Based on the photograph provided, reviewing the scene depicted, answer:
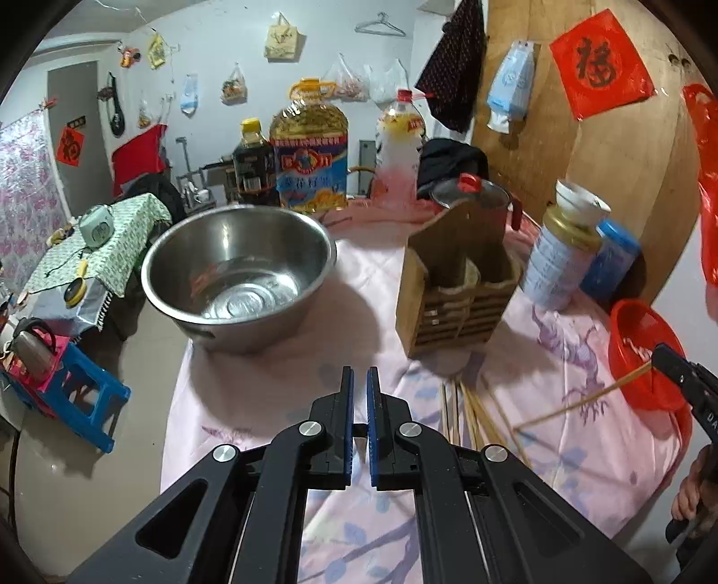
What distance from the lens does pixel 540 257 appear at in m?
0.436

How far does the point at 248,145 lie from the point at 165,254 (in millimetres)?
221

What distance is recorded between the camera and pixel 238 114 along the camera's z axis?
6.025 ft

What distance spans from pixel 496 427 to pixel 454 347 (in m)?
0.135

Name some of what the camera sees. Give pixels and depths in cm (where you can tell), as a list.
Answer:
- desk (359, 278): 48.9 cm
- red basket (628, 360)
- wooden holder (453, 291): 30.1 cm

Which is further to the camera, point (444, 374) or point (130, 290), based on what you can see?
point (130, 290)

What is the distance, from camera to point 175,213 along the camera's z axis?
183.9cm

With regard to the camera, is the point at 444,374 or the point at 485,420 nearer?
the point at 485,420

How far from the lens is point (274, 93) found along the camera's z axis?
1775 millimetres

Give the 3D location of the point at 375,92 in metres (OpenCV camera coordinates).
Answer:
(0.131, -1.815, 1.840)

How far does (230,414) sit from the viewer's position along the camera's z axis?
29.1cm

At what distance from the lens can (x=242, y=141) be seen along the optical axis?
379 millimetres

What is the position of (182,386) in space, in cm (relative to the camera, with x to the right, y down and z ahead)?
(-23.9, 10.8, 30.5)

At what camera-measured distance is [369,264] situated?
1.697 feet

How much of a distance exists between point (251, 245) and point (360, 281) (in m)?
0.203

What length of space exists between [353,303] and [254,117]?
2.388m

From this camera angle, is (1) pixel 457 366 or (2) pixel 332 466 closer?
(2) pixel 332 466

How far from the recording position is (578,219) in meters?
0.353
